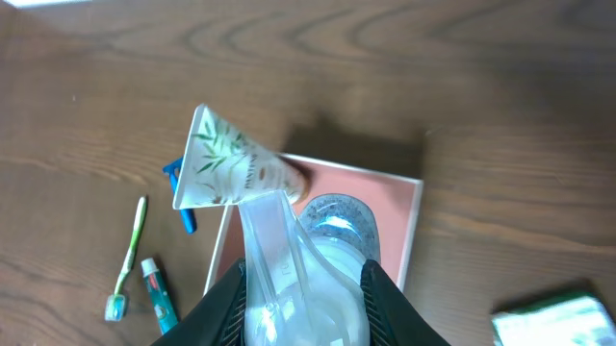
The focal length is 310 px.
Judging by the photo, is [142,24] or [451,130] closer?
[451,130]

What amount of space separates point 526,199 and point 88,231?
2.096 ft

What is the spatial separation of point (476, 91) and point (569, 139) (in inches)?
4.09

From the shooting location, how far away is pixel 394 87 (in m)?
0.392

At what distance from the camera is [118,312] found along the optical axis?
46.4 centimetres

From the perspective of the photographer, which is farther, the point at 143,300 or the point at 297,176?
the point at 143,300

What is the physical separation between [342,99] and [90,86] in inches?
19.08

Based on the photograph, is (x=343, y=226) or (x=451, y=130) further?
(x=451, y=130)

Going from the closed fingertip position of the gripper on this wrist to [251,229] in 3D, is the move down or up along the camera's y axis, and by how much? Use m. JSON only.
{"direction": "up", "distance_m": 0.017}

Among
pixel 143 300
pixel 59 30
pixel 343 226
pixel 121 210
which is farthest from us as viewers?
pixel 59 30

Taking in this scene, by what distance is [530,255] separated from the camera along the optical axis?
12.50 inches

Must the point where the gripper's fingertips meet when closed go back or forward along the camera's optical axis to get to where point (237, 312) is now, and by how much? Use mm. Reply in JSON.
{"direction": "back", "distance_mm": 20}

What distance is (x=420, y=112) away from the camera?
37.7 centimetres

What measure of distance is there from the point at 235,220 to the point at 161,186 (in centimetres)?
21.2

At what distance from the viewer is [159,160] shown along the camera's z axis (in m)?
0.498

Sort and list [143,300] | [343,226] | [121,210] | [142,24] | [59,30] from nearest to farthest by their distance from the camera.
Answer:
[343,226] < [143,300] < [121,210] < [142,24] < [59,30]

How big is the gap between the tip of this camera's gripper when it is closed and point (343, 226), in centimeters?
5.9

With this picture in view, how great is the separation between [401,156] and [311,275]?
31.3 cm

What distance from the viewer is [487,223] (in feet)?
1.099

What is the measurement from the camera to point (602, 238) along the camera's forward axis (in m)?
0.301

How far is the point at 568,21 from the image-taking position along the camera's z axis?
34.1cm

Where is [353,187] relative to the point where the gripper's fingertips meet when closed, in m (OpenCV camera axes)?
(0.059, -0.015, 0.285)

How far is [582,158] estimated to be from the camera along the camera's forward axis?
0.316 metres

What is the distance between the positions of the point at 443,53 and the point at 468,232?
21.5 cm

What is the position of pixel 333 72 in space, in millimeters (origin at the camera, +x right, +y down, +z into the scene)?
(38, -134, 423)

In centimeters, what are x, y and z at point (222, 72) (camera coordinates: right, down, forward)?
(-12.8, -15.4, 48.4)

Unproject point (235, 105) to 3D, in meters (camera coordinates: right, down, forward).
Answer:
(-0.104, -0.099, 0.467)
